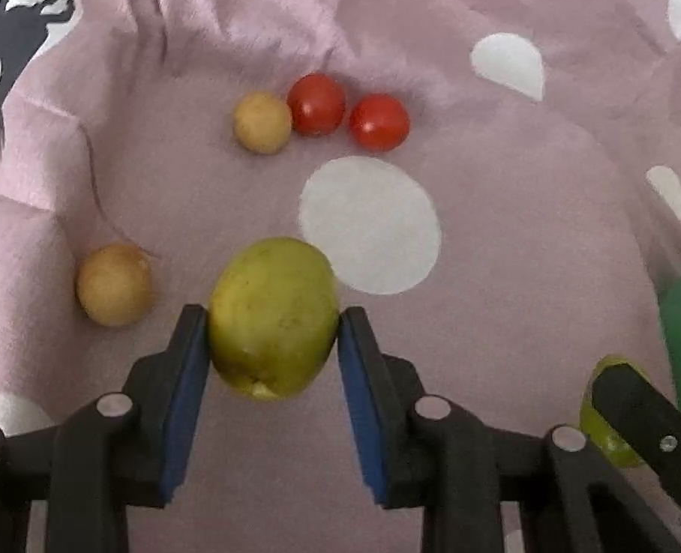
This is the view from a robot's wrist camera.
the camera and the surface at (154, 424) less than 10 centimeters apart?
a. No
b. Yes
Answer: b. Yes
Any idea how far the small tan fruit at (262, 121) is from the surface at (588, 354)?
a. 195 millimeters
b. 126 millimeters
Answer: a. 195 millimeters
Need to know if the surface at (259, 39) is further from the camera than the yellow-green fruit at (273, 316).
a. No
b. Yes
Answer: b. Yes
